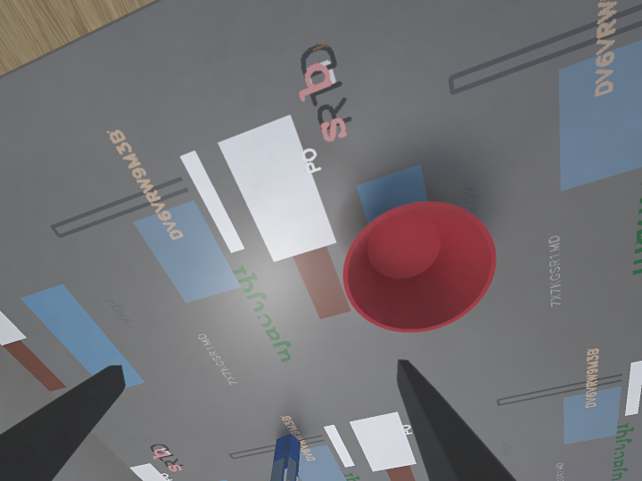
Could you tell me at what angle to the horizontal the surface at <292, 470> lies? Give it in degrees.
89
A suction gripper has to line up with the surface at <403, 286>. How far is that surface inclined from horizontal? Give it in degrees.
65
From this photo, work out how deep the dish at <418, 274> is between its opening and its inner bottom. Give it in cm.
3.2
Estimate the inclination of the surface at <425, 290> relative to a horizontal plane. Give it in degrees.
65
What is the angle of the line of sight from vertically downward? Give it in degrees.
25
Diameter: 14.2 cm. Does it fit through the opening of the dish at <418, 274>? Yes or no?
No
